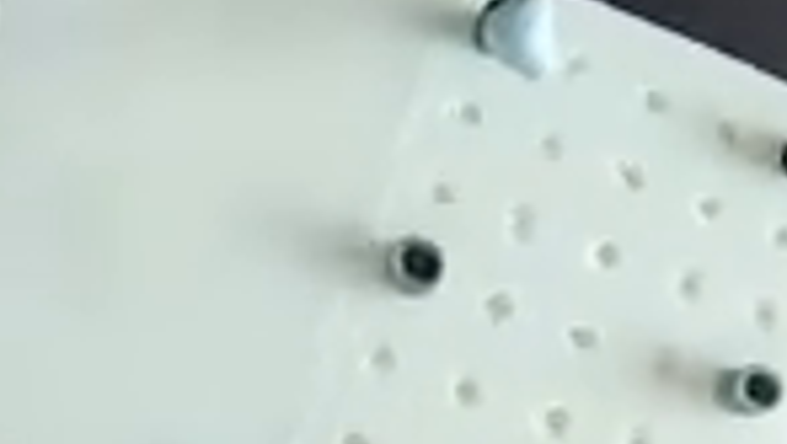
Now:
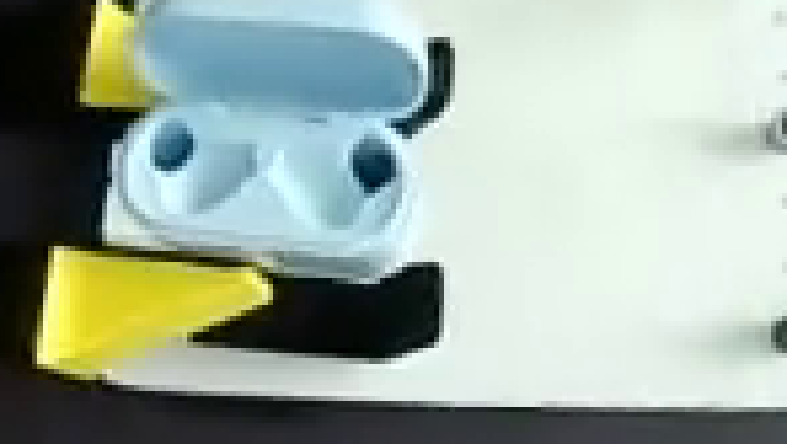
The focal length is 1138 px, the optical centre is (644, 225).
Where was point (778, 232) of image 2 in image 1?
[350, 393]
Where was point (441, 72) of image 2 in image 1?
out of view
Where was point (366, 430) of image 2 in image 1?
out of view
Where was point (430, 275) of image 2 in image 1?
out of view
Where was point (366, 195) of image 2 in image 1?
out of view
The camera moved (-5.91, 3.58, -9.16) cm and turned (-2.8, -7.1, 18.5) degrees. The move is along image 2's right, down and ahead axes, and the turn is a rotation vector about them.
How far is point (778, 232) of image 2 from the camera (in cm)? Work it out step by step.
In image 1: (350, 393)
Lens distortion: too large to triangulate
Estimated depth ≈ 32.7 cm
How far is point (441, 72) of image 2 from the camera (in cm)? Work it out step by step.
In image 1: out of view, so can't triangulate
Estimated depth ≈ 28.7 cm
